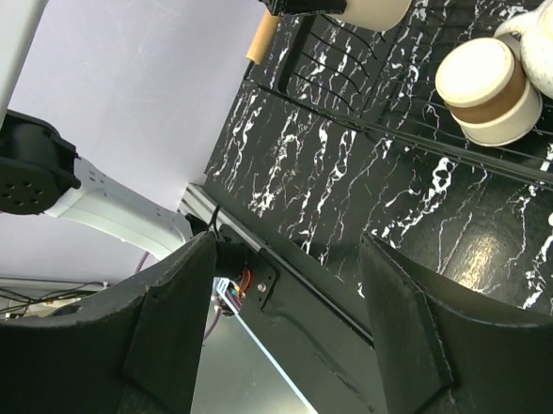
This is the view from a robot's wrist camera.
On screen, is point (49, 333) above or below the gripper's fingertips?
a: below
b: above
a
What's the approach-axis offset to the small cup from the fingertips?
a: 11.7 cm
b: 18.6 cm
b
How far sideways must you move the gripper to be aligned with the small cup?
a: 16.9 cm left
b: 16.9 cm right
b
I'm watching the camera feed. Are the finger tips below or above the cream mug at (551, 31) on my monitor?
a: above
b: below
b
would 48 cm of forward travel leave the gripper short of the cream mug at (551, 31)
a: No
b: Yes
a
